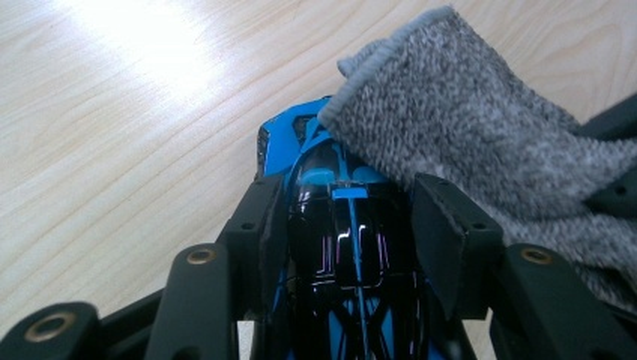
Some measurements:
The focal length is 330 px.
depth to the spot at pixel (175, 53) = 18.9 cm
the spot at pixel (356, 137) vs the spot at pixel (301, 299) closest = The spot at pixel (301, 299)
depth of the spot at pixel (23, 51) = 18.7 cm
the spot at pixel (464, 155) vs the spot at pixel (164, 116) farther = The spot at pixel (164, 116)
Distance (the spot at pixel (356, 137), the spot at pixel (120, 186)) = 11.0 cm
